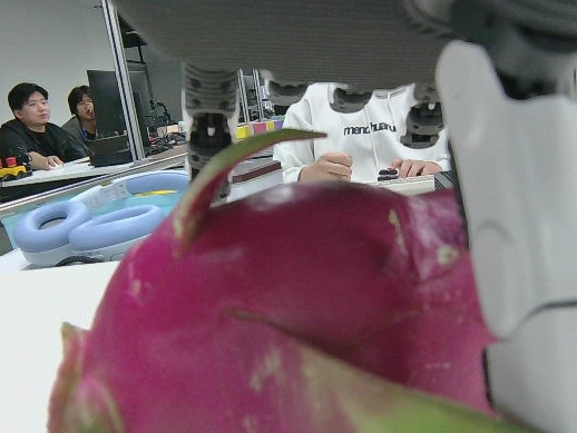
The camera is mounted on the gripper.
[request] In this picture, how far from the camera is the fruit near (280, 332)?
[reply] In camera coordinates, the fruit near (280, 332) has a depth of 0.106 m.
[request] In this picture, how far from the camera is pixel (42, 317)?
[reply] Relative to the camera, pixel (42, 317) sits at a depth of 0.367 m.
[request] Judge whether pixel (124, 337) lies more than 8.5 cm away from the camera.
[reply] Yes.
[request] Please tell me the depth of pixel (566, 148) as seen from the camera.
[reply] Pixel (566, 148) is at a depth of 0.068 m.
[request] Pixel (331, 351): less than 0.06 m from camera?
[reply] No.
